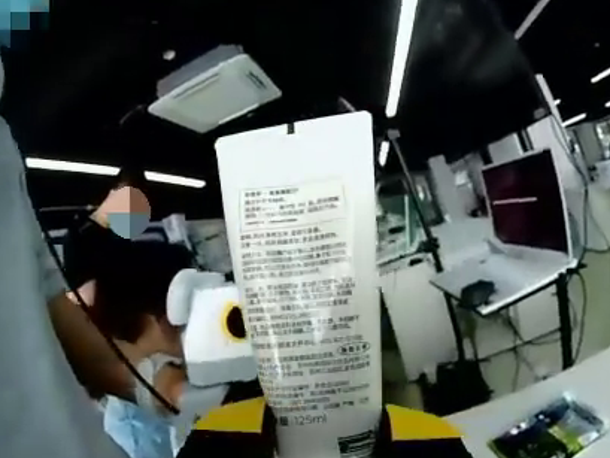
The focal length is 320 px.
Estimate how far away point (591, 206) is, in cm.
247.9
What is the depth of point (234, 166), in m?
0.100
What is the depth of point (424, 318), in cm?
172.4
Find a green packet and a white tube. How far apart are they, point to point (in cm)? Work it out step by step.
Green packet: at (537, 445), depth ≈ 28.5 cm
White tube: at (296, 181), depth ≈ 9.9 cm
Gap across the image ≈ 38.7 cm
Depth gap = 28.5 − 9.9 = 18.6 cm
Total distance = √(gap across the image² + depth gap²) = √(38.7² + 18.6²) = 42.9 cm
